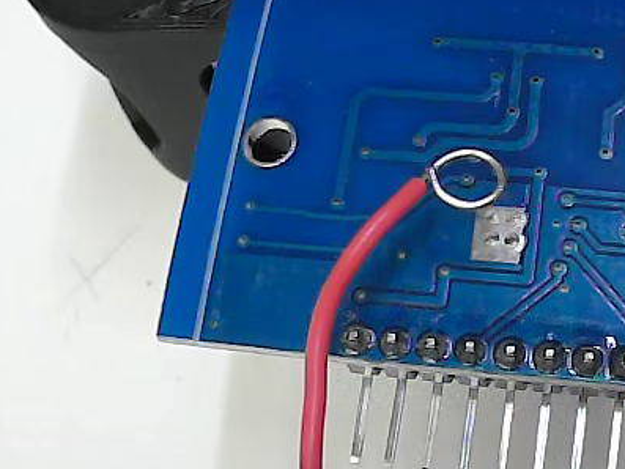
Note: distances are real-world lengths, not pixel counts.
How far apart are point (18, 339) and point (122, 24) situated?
9.7 cm

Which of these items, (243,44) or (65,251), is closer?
(243,44)

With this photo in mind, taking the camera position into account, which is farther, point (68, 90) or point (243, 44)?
point (68, 90)

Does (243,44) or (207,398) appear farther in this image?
(207,398)

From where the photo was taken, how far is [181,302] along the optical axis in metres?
0.159

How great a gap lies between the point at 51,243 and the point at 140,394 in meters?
0.047

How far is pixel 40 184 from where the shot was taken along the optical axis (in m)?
0.266

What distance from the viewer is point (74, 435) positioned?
0.240 m

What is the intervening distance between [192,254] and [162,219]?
0.094m

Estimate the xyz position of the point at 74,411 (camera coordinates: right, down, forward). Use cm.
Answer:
(-5.5, 4.0, 24.2)

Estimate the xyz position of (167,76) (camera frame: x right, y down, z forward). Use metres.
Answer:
(-0.028, -0.030, 0.201)

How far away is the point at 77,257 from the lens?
25.6 cm

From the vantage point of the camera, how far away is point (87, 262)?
0.255m

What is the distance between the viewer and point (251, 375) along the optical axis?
9.20 inches

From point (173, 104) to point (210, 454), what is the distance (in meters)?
0.075

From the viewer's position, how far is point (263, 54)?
0.171 m

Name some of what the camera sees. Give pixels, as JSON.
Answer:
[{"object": "ring terminal", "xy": [468, 177]}]

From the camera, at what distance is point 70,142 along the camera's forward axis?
269 millimetres
